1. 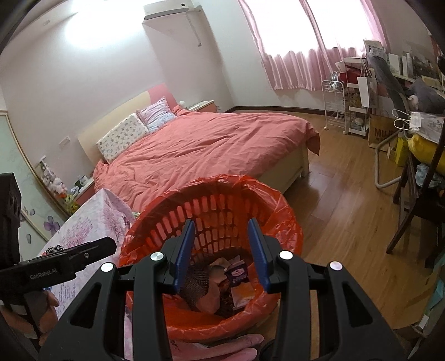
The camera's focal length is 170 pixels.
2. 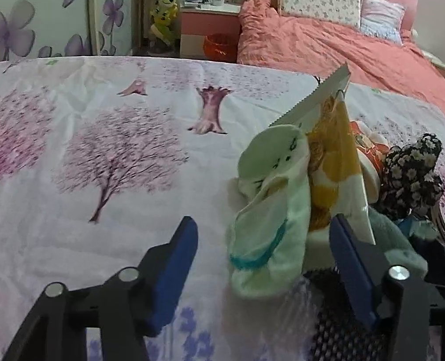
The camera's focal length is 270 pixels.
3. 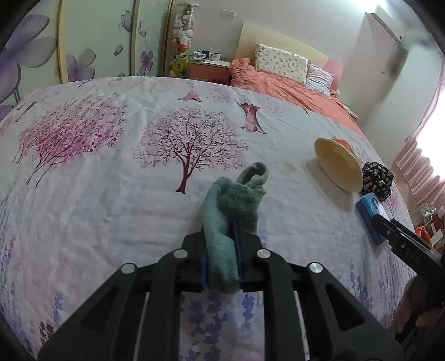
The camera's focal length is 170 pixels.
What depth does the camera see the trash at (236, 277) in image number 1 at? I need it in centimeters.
32.8

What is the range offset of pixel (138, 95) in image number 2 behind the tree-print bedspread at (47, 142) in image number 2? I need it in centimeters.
6.6

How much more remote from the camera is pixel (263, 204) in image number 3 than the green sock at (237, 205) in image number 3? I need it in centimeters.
4.2

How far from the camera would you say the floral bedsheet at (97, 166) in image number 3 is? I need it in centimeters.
13.8

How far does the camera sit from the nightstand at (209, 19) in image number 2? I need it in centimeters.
162.2

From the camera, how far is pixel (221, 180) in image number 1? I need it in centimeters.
29.7

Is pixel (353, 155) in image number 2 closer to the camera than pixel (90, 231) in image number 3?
No

